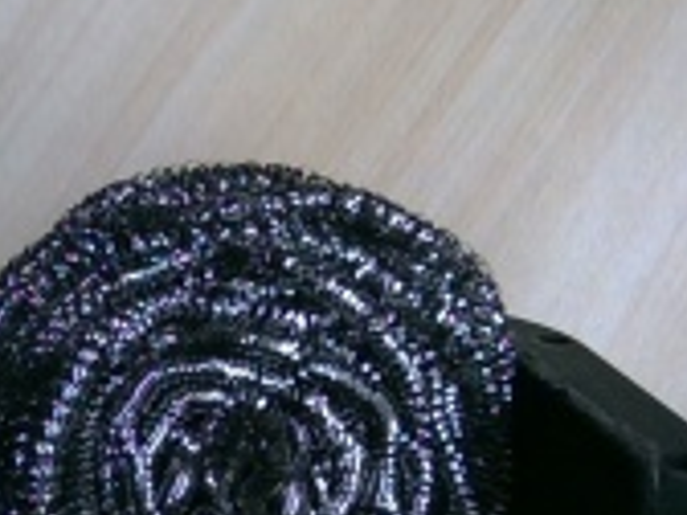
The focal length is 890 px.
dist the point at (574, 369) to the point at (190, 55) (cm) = 8.7
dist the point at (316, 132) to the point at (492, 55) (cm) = 3.4
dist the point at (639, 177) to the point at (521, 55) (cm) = 2.9
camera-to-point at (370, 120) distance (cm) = 15.6
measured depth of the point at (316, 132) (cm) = 15.3
